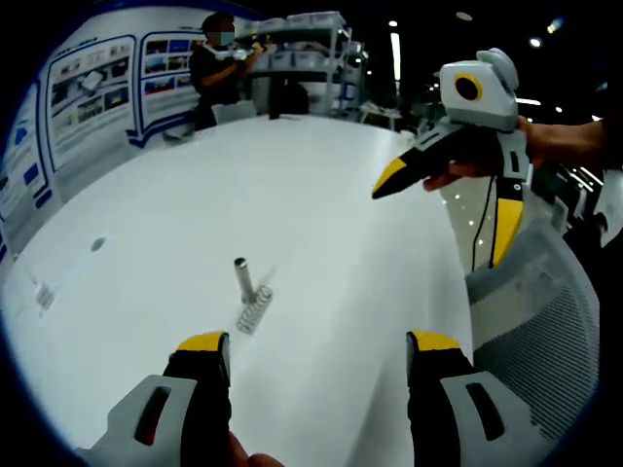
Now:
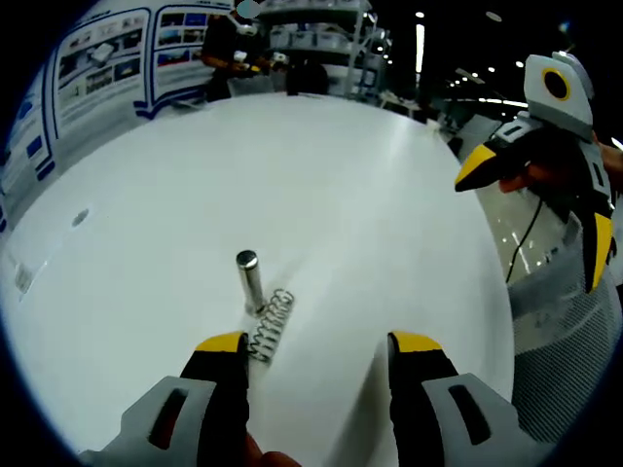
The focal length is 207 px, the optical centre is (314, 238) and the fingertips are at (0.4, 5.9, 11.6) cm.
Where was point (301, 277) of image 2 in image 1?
[280, 277]
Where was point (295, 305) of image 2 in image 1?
[273, 299]
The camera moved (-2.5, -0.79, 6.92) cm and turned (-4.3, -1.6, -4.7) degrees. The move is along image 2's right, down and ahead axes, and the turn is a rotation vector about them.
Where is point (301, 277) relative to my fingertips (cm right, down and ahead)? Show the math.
Match in image 1: (280, 277)
Lens distortion: small
Without the rotation = (280, 277) rotated by (4.3, 1.6, 4.7) degrees = (284, 258)
Shift in y = 258 − 277 = -19 px
Pixels from centre = 258 − 238 = 20 px
Depth = (focal length × move down − pixels from centre × move ahead) ÷ shift = (207 × (-0.79) − 20 × 6.92) ÷ (-19) = (-163.53 − 138.4) ÷ (-19) = -301.93 ÷ (-19) = 15.9 cm
Right of the camera = (x − centre x) × depth ÷ focal length = (301 − 314) × 15.9 ÷ 207 = -1.0 cm
Down from the camera = (y − centre y) × depth ÷ focal length = (277 − 238) × 15.9 ÷ 207 = 3.0 cm
From the fingertips = (right, down, depth) − fingertips = (-1.0, 3.0, 15.9) − (0.4, 5.9, 11.6) = (-1.4, -2.9, 4.3) cm
Between the fingers? no
